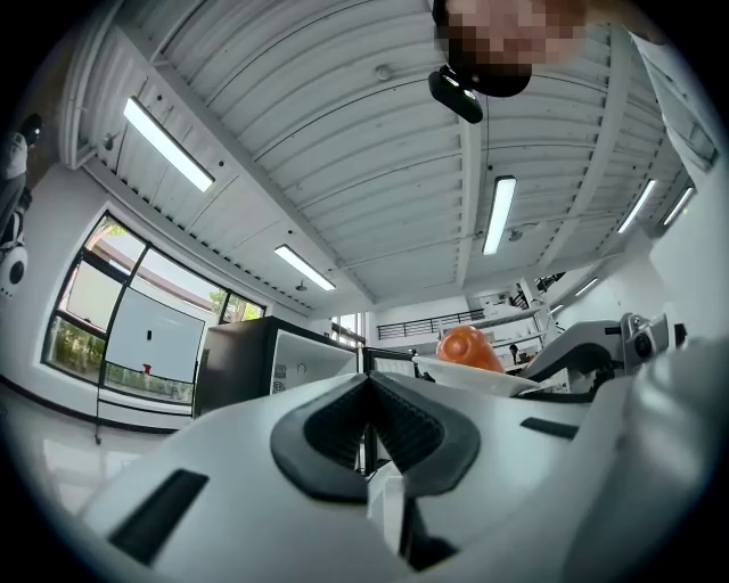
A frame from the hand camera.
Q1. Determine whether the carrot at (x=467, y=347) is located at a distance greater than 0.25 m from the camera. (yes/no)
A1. no

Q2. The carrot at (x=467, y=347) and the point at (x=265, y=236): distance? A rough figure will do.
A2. 2.6 m

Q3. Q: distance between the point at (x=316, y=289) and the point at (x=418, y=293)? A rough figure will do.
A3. 2.2 m

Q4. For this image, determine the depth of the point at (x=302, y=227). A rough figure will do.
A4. 1.9 m

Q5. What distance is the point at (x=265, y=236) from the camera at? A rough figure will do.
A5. 2.1 m

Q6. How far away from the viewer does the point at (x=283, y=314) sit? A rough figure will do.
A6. 3.7 m

